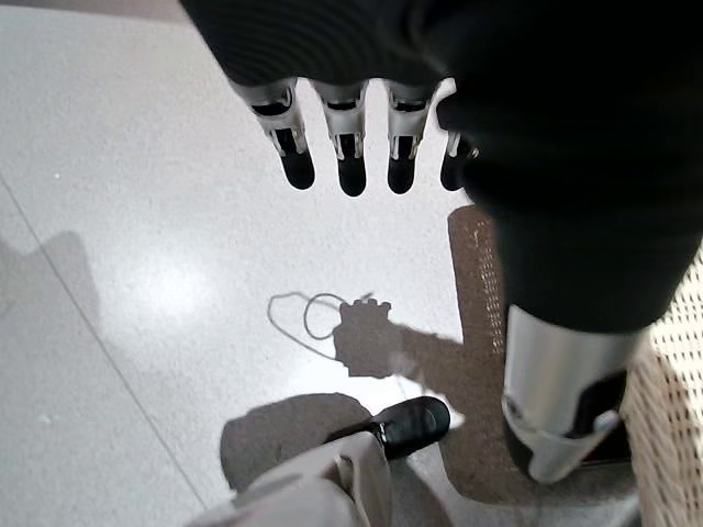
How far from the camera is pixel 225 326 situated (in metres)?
0.533

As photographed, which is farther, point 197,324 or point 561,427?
point 197,324

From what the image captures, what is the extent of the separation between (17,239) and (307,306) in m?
0.483

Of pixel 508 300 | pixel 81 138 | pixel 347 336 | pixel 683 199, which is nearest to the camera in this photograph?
pixel 683 199

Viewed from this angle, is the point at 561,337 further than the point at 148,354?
No

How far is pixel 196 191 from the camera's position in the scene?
592 mm

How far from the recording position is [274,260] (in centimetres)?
56.5

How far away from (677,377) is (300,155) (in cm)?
28.5

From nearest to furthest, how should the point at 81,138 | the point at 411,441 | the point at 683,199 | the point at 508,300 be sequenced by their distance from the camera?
the point at 683,199, the point at 508,300, the point at 411,441, the point at 81,138

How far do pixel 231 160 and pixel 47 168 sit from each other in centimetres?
31.2

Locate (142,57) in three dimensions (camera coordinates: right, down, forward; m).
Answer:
(-0.417, -0.434, 0.662)

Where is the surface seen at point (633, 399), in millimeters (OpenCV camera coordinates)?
(155, 65, 194)

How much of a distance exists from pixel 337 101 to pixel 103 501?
594 mm

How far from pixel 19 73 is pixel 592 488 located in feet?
4.006

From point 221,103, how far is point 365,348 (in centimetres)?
52.1

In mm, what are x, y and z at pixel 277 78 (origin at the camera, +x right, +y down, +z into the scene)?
(-20, -49, 83)

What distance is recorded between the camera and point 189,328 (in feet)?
1.735

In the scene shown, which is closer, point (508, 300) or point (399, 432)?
point (508, 300)

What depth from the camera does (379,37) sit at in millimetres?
64

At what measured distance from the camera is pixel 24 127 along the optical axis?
2.010 feet

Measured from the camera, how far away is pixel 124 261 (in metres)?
0.554

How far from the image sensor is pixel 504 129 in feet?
0.182

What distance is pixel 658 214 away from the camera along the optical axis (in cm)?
5.3
